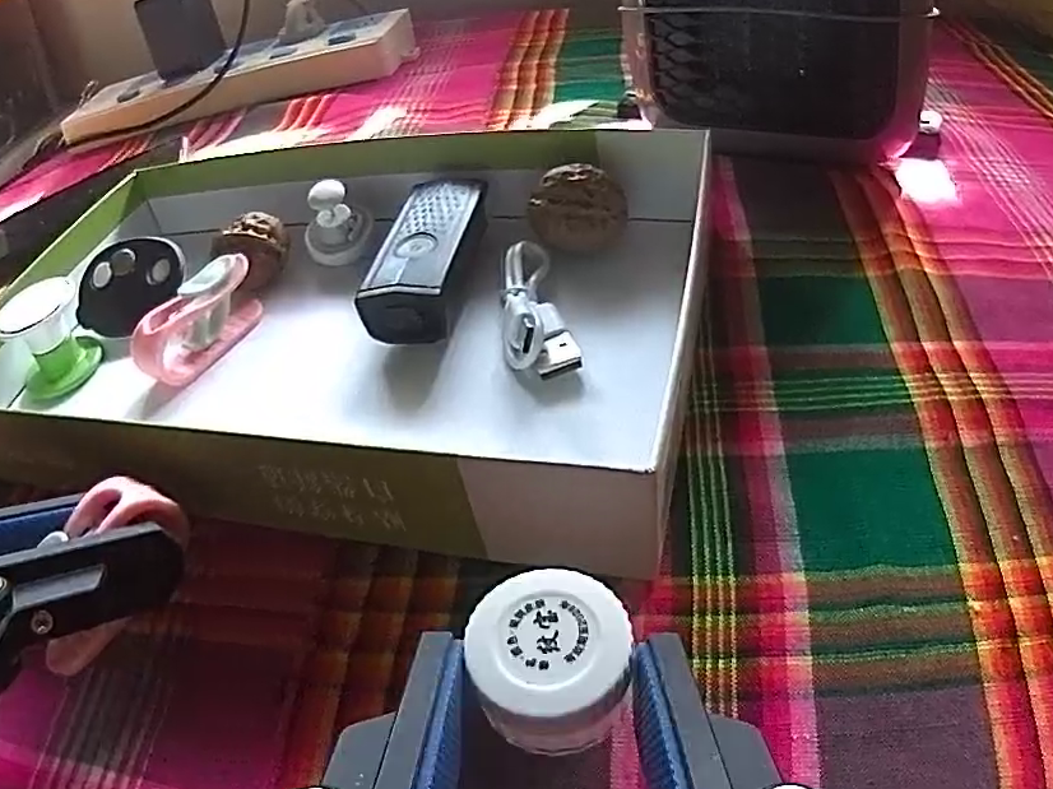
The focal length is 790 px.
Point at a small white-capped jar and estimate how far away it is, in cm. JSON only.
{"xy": [550, 657], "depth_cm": 11.8}
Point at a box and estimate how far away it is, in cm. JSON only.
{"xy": [343, 483], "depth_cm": 16.2}
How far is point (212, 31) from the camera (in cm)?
44.7
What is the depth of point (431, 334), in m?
0.223
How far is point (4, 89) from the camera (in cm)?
51.4
